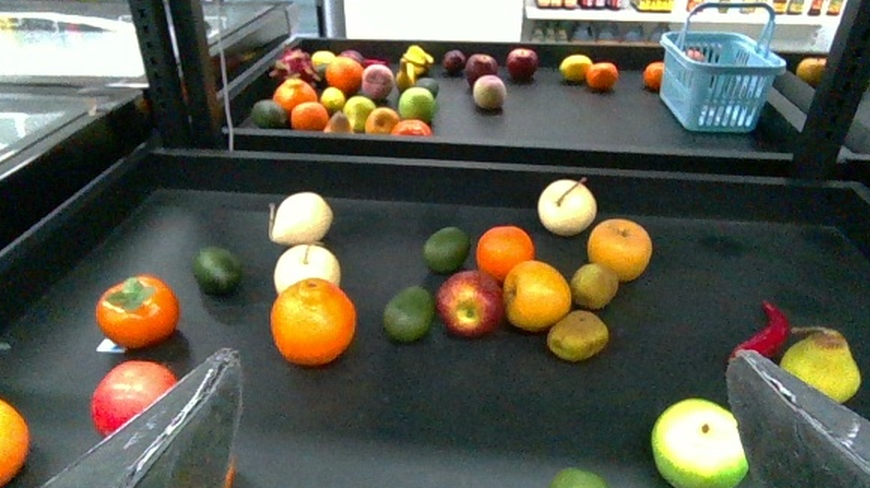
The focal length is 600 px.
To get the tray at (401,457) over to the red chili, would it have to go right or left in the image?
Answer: right
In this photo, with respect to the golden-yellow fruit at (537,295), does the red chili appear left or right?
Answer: right
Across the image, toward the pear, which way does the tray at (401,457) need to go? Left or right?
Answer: right
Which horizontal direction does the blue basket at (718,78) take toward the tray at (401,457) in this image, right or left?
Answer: left
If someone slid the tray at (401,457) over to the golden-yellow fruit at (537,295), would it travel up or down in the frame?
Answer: up
